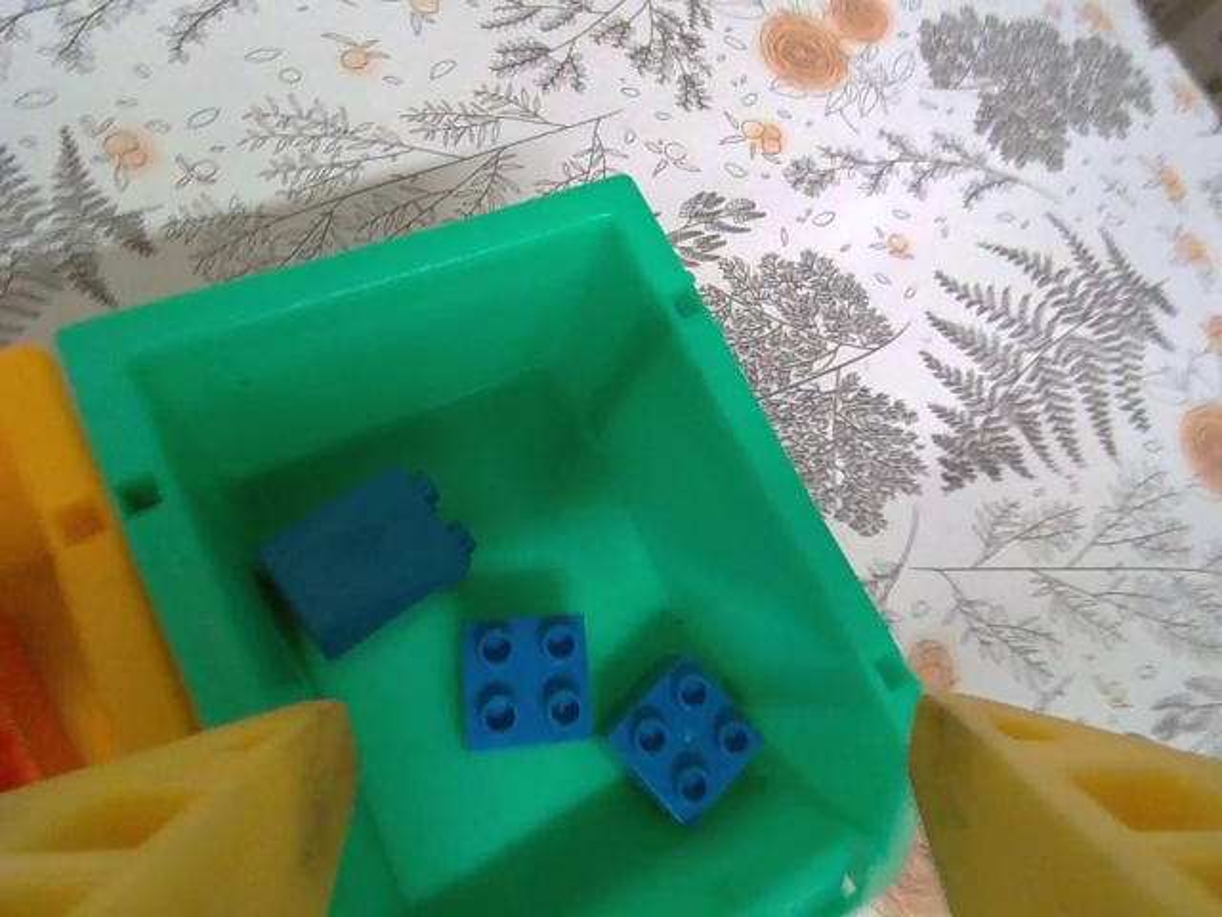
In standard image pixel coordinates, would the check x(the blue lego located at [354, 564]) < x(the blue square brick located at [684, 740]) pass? yes
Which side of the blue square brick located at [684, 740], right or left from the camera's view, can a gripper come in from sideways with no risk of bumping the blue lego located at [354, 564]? right
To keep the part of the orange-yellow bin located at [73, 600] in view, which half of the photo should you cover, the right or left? right
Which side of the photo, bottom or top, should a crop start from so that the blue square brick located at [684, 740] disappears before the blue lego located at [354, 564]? bottom
